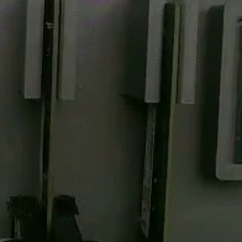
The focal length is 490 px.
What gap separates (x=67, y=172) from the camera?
0.171m

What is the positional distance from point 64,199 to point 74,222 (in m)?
0.021

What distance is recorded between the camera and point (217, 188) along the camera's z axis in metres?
0.185

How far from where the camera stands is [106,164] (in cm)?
17.4

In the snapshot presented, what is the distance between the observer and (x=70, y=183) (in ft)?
0.564

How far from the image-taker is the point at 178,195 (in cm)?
18.1

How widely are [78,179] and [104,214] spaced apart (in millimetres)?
15

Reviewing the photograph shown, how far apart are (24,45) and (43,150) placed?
0.111ft

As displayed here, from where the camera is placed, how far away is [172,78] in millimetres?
146

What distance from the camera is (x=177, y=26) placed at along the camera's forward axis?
0.144 m

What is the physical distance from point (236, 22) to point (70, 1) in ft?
0.187

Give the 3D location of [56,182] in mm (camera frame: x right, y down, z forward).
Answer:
(-22, 21, 171)

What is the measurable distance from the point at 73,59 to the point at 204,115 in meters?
0.057

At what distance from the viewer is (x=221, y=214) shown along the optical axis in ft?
0.611

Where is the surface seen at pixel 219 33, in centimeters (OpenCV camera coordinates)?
(3.2, -2.9, 16.7)

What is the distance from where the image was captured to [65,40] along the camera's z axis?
0.463ft

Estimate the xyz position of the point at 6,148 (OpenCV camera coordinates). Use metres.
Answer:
(-0.039, 0.010, 0.166)
